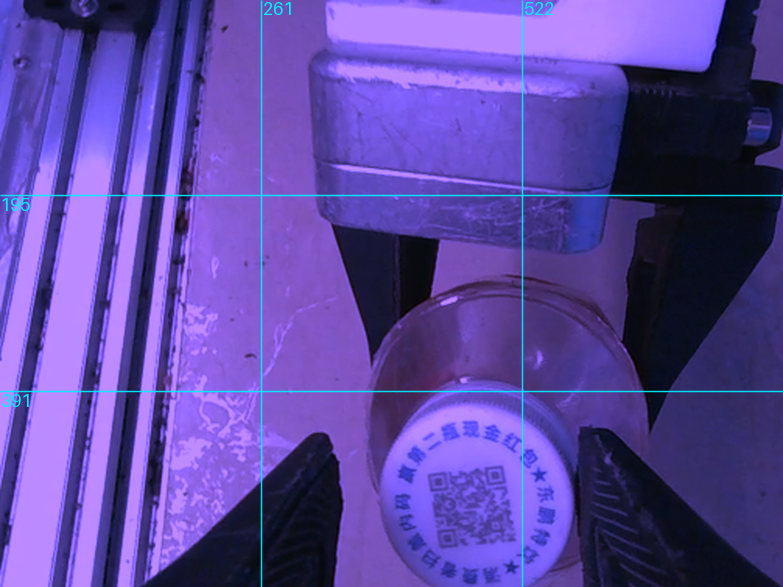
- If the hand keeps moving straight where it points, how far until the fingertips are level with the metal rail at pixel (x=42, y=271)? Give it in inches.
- The metal rail at pixel (x=42, y=271) is 8.1 inches ahead.
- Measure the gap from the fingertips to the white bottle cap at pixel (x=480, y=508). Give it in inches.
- It measures 0.3 inches.
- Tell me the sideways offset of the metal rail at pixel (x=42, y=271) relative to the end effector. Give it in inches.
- Best guess: 8.6 inches to the left.
